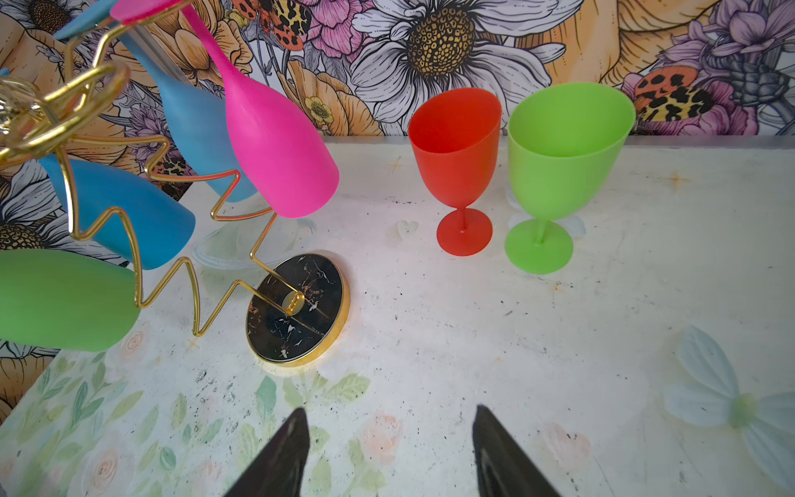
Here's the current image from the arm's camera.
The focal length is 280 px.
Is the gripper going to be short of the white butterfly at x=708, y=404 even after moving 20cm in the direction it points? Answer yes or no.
no
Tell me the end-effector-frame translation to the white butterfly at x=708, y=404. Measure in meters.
right: 0.274 / down: 0.119 / forward: 0.096
